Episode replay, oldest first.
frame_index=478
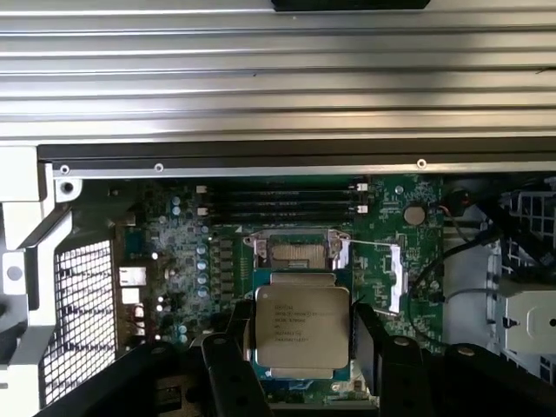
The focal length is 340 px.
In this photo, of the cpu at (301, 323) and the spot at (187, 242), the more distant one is the spot at (187, 242).
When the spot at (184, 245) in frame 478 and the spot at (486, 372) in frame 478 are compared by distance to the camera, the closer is the spot at (486, 372) in frame 478.
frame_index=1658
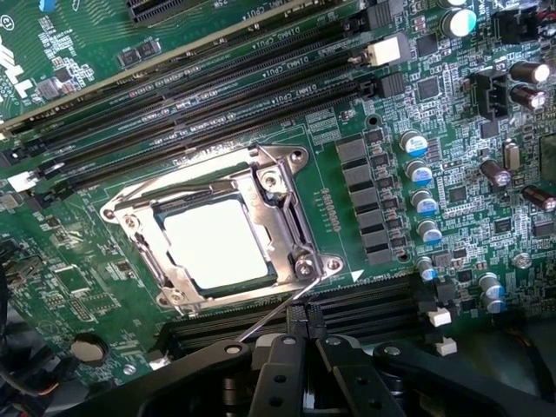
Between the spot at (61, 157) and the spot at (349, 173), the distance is 12 cm.
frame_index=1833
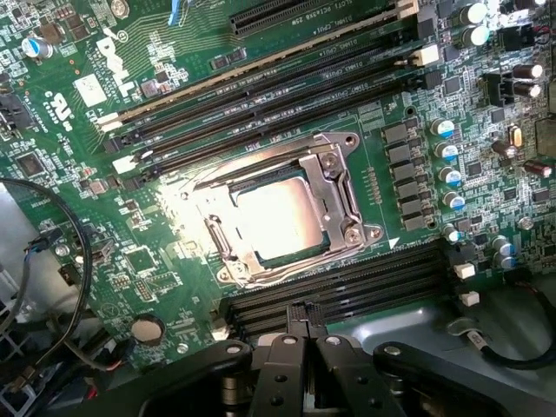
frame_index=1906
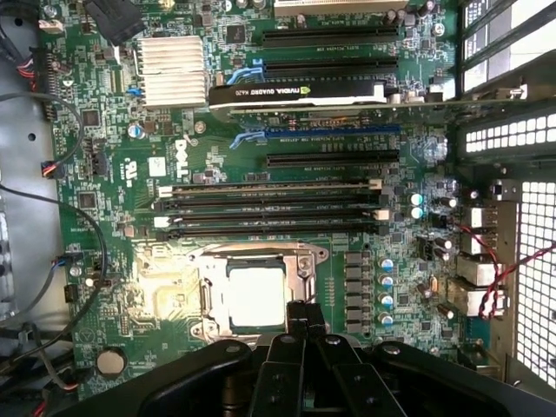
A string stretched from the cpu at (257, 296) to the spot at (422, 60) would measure 20 cm.
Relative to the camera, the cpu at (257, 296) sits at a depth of 24 cm.
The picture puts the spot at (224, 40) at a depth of 23 cm.
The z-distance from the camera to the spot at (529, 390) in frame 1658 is 15 cm.
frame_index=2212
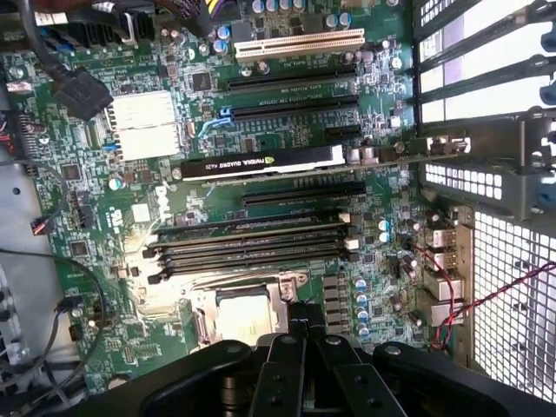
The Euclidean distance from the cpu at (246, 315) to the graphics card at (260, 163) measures 14 cm.
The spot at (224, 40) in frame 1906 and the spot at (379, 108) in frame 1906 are 13 cm apart.
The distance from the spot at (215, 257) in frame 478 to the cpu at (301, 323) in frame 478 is 21 cm.
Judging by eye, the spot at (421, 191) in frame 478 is 33 cm from the camera.
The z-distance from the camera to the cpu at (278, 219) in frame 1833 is 19 cm.
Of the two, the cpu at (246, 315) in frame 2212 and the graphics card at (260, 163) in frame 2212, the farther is the cpu.
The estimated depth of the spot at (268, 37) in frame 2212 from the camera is 23 cm.
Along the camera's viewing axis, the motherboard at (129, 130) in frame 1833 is 18 cm out.
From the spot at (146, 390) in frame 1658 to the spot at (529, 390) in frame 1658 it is 16 cm.
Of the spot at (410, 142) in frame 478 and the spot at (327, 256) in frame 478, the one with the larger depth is the spot at (327, 256) in frame 478.
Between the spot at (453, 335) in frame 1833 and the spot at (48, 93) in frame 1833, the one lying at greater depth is the spot at (453, 335) in frame 1833.
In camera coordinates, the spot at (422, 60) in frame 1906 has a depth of 23 cm.
